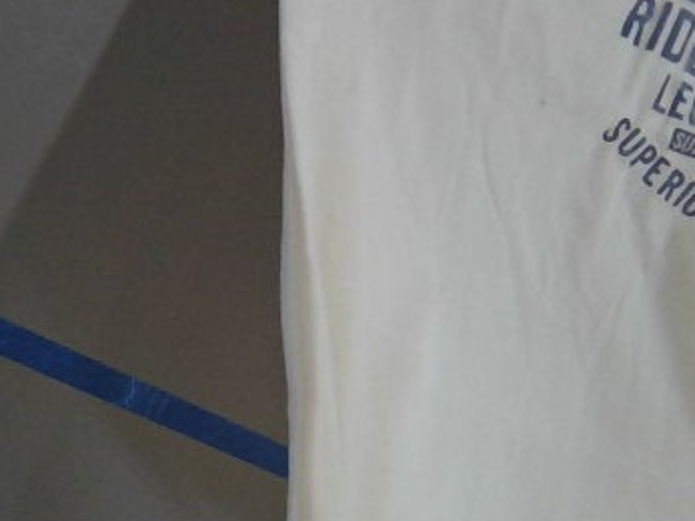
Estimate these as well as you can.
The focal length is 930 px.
Quick one: depth of the cloth at x=571, y=441 in cm? Round it. Don't guess: give "null" if it isn't shown. 30 centimeters.
Give me the depth of pixel x=413, y=59. I need it in cm. Round it. 27 centimeters.
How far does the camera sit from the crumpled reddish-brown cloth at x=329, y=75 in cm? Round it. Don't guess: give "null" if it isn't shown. null
What's the camera's distance to pixel x=143, y=453 in cm? Round it. 28 centimeters.
